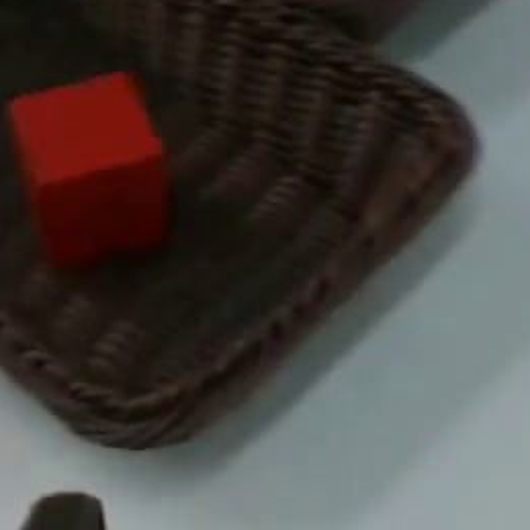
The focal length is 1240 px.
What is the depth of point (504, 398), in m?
0.455
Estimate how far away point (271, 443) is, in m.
0.447
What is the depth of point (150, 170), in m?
0.467
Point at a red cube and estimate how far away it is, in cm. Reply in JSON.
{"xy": [91, 150], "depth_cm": 46.5}
